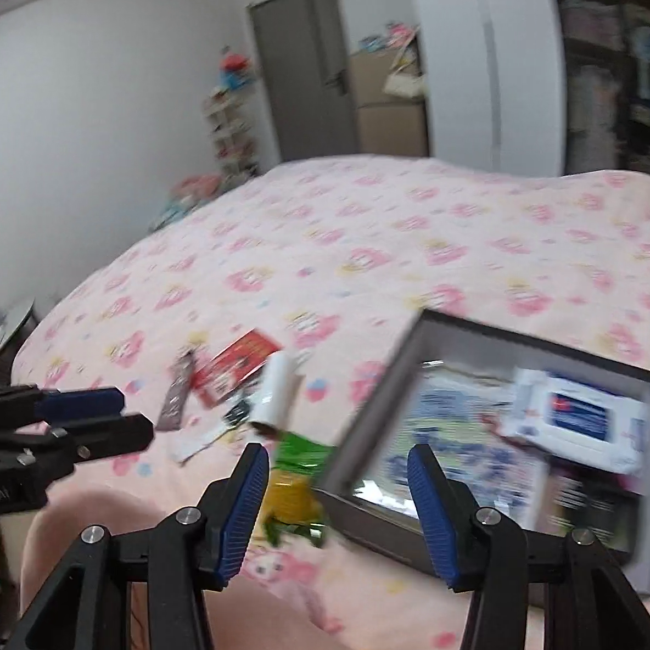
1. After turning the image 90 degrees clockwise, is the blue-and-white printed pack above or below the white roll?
below
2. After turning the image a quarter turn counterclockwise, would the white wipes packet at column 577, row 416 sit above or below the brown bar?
above
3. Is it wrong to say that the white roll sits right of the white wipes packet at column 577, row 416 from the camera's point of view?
yes
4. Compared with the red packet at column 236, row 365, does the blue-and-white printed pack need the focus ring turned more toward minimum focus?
yes
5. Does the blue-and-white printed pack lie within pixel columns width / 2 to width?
yes
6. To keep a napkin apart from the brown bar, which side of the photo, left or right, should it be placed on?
right
